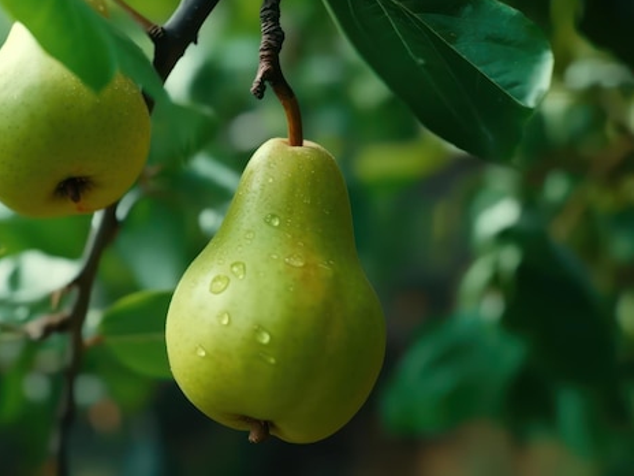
need width of the green pear at pixel column 280, row 304
Answer:
66 mm
